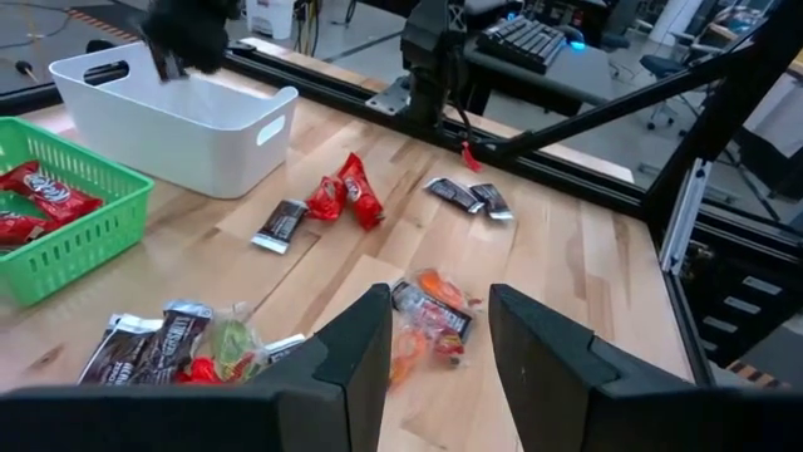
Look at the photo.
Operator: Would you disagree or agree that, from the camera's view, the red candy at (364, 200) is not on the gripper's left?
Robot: Disagree.
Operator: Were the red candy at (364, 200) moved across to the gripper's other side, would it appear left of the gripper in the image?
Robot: No.
